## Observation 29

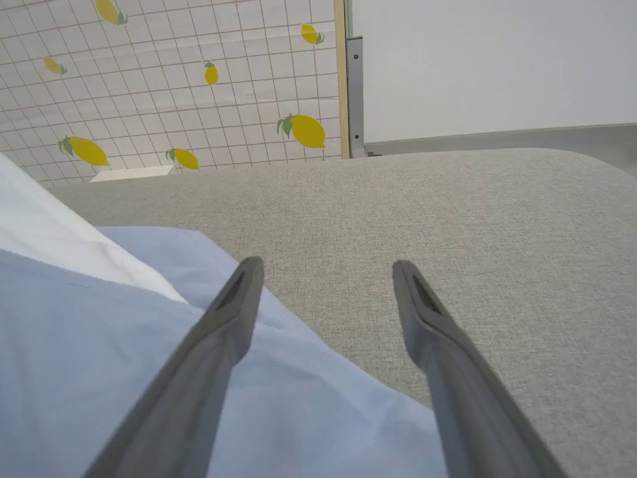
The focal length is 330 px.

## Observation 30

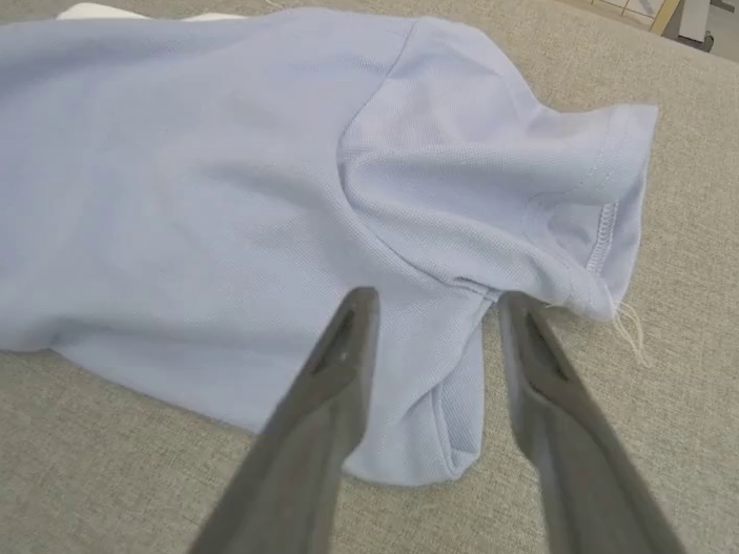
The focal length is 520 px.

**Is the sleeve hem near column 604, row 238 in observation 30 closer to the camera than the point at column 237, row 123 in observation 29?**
Yep

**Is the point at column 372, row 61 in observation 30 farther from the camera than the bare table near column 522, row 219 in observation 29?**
Nope

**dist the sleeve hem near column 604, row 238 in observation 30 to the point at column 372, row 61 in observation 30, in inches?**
5 inches

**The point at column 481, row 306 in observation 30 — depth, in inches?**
8 inches

